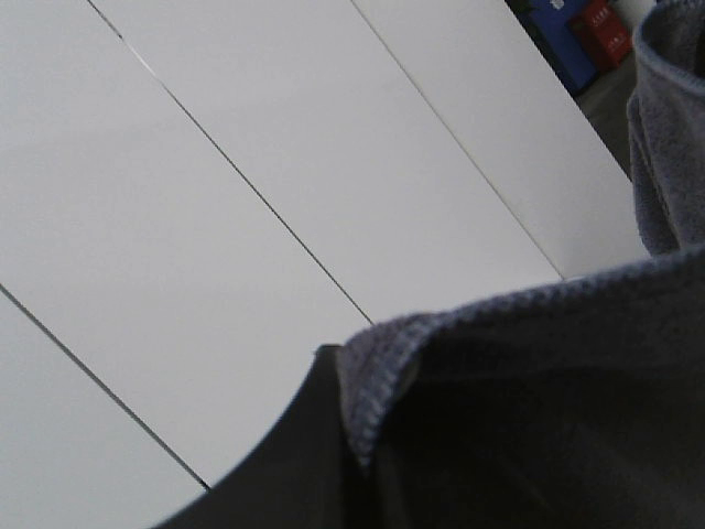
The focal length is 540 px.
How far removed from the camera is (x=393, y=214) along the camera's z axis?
1.062 meters

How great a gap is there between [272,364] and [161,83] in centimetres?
50.1

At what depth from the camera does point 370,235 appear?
1.037 m

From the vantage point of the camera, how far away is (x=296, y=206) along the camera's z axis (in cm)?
97.9

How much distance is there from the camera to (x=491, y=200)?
117.4 cm

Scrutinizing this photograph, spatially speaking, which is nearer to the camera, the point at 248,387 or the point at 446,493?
the point at 446,493

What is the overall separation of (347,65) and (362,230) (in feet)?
1.036

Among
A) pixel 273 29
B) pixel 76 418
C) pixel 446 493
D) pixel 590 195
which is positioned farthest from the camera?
pixel 590 195

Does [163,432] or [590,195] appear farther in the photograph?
[590,195]

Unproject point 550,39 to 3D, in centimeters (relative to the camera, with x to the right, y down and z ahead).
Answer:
(127.2, -128.3, 349.3)

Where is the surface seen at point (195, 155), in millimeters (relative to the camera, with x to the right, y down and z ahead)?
(-257, -140, 904)

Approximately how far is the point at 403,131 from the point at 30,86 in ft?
2.106

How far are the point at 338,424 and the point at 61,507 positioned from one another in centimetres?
88.4

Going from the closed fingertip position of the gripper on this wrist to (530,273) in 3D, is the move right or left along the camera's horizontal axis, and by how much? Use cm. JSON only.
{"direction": "right", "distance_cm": 39.8}

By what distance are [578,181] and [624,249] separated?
209mm

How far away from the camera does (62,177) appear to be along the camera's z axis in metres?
0.819

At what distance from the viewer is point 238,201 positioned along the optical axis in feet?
3.050

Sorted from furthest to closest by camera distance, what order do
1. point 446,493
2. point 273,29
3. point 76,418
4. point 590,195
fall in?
point 590,195 > point 273,29 > point 76,418 > point 446,493

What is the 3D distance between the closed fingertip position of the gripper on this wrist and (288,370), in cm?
85.2

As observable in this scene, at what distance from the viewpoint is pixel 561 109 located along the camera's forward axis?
1.308m

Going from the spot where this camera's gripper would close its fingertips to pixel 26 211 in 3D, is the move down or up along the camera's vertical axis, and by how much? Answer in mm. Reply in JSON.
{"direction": "up", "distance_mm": 75}

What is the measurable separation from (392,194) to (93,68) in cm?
55.5

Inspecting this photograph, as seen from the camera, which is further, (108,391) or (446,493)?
(108,391)

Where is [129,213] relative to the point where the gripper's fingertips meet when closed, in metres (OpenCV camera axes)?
(-0.345, -0.074, 0.734)

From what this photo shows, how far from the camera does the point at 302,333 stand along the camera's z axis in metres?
0.961

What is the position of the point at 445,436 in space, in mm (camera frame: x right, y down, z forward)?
(14, 29, 80)

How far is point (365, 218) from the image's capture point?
103.5 cm
